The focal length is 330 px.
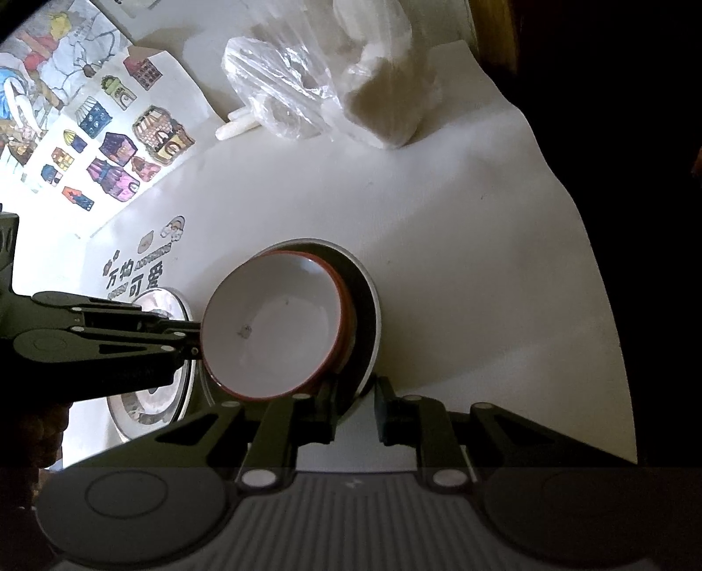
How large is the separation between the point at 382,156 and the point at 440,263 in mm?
125

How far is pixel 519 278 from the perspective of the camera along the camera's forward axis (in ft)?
0.631

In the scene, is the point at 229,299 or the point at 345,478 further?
the point at 229,299

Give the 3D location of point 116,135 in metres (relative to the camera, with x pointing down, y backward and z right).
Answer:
(-0.261, -0.349, -0.372)

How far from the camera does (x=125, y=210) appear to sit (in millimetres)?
482

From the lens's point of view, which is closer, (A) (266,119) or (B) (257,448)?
(B) (257,448)

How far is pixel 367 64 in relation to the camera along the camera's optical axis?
20.5cm

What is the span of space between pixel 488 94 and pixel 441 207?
0.484ft

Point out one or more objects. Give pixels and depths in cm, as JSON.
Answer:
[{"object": "white bowl", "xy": [272, 325], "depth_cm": 18.2}]

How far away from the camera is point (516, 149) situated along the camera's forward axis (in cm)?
21.9

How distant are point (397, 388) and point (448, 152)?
19.4 cm

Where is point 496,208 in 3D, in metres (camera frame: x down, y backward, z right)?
(-0.069, -0.214, 0.103)

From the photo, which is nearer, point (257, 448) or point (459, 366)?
point (257, 448)

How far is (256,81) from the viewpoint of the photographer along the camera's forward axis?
10.22 inches

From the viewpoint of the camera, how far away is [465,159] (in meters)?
0.237

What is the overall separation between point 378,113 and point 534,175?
13.2cm

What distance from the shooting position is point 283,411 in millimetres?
85

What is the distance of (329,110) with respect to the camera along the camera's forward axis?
0.240 m
